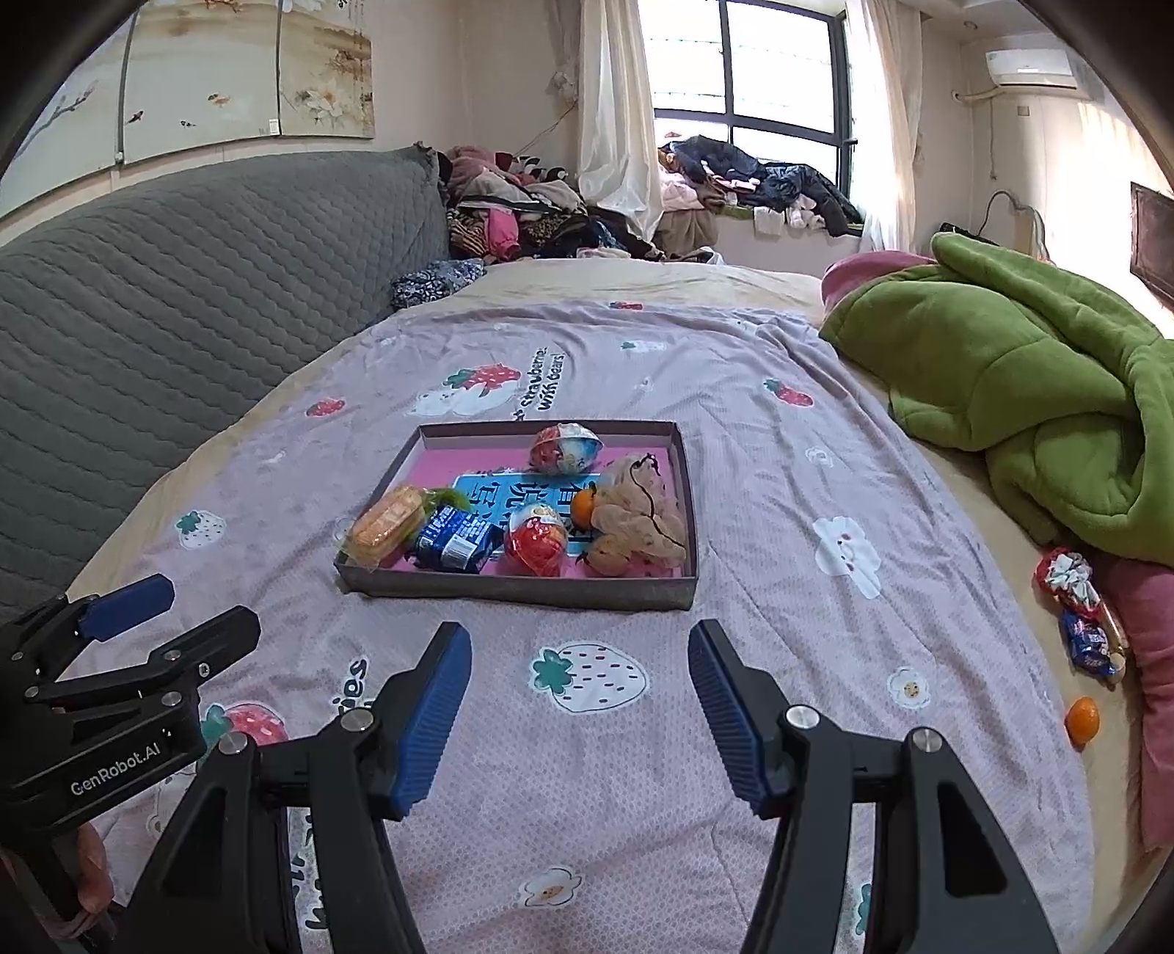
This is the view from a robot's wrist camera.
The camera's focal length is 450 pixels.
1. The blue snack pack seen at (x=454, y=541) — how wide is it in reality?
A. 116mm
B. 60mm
B
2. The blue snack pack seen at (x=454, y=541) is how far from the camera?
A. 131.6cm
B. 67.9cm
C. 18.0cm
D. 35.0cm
D
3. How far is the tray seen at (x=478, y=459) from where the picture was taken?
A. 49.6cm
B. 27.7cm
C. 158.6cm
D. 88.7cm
A
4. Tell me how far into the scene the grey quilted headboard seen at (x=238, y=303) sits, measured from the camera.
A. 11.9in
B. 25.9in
B
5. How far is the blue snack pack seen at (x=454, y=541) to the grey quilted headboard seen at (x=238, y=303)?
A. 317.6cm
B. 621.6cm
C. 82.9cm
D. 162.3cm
C
